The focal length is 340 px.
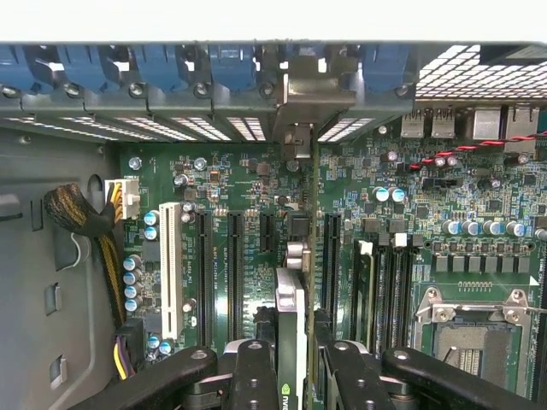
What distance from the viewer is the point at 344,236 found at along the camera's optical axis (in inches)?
8.56

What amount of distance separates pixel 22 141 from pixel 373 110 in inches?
5.65

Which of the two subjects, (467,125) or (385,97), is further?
(467,125)

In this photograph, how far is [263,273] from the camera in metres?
0.221

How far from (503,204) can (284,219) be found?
0.464 ft

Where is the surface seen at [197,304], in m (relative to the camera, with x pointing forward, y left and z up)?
(0.222, 0.050, -0.063)

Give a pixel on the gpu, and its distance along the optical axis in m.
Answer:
[291, 329], 0.131 m

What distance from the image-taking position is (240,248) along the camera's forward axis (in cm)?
21.8

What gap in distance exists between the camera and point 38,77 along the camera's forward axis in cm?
9.5

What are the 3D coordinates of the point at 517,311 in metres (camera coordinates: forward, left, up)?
(0.217, -0.160, -0.067)

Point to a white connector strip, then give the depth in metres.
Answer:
(171,269), 0.210 metres

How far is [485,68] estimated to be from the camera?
12.6 centimetres

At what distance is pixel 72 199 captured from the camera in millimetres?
151

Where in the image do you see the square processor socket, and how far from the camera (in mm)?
(466,329), 220 mm

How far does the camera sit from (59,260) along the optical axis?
0.169 m

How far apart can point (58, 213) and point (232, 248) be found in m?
0.101

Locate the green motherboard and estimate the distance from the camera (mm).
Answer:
[248,179], 215 mm

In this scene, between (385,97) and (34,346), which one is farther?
(34,346)

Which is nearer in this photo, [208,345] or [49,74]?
[49,74]

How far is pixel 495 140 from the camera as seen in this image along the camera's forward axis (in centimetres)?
18.2

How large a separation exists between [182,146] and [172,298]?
9.6 centimetres
